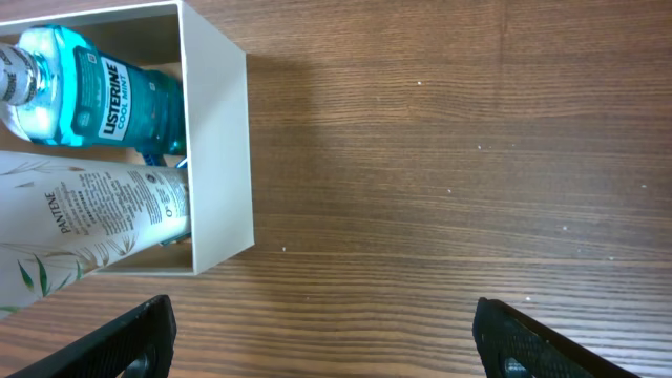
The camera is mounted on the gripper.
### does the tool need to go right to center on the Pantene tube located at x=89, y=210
no

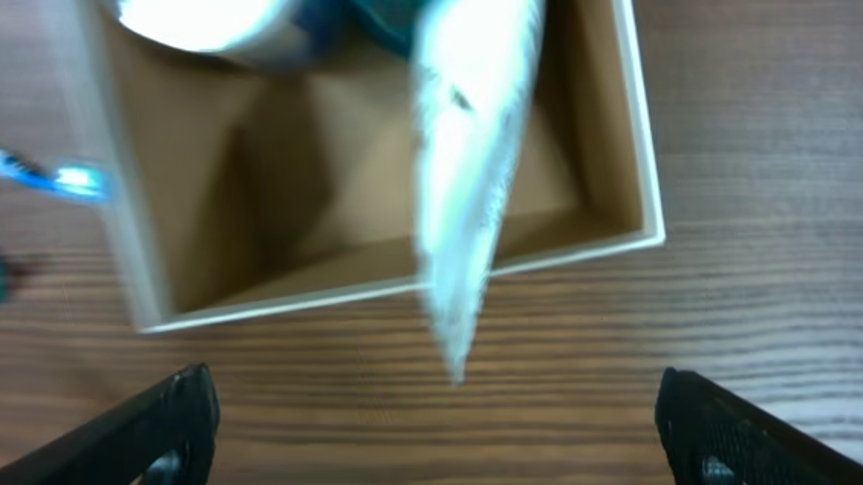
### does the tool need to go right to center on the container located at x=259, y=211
no

